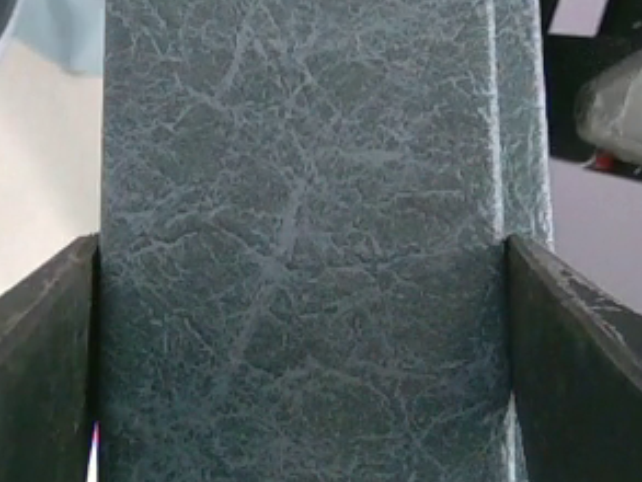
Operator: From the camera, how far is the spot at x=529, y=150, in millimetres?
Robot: 157
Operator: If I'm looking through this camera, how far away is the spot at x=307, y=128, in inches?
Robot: 5.2
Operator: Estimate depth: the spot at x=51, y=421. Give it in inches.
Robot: 4.2
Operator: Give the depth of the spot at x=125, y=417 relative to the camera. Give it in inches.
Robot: 5.0
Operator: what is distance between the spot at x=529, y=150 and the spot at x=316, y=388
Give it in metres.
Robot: 0.061
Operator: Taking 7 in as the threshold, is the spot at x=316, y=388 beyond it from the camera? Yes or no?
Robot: no
